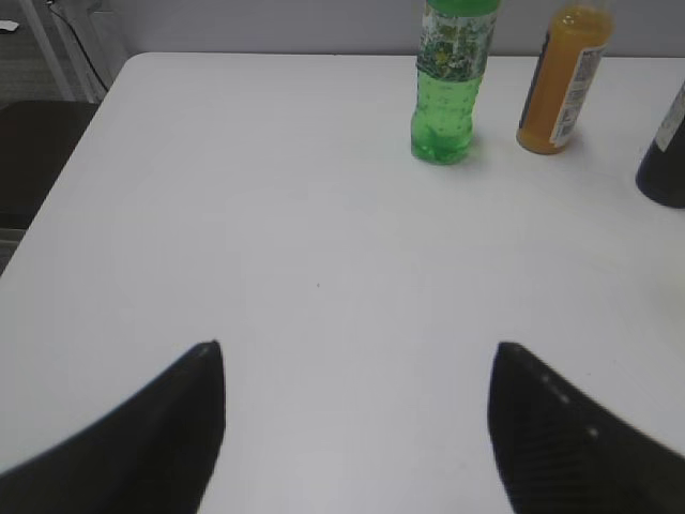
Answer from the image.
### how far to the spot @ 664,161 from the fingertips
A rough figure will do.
42cm

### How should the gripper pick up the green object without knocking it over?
Grip it gently around the middle

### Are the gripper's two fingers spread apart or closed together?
Spread apart

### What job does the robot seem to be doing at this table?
Probably picking up or sorting bottles

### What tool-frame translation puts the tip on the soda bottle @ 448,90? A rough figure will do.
right 8cm, up 3cm, forward 35cm

